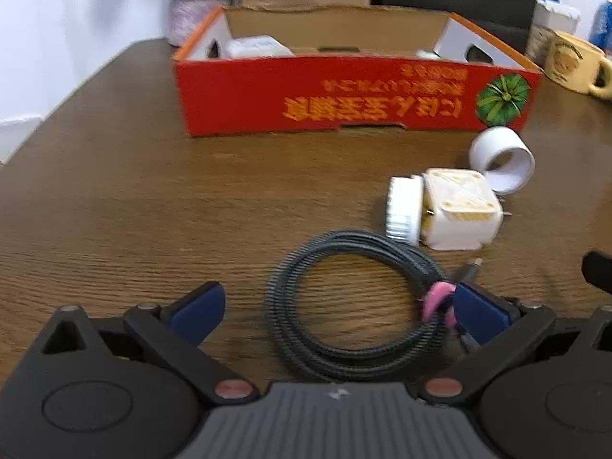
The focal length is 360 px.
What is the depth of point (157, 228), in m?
0.210
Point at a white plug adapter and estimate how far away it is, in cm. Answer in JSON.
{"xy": [458, 215], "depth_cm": 19.2}
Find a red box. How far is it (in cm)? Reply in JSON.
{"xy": [357, 101], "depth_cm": 28.9}
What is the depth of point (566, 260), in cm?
20.6
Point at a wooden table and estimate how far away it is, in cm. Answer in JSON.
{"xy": [102, 210], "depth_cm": 21.8}
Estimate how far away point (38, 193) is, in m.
0.227
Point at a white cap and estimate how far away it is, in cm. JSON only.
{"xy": [402, 209], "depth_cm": 18.9}
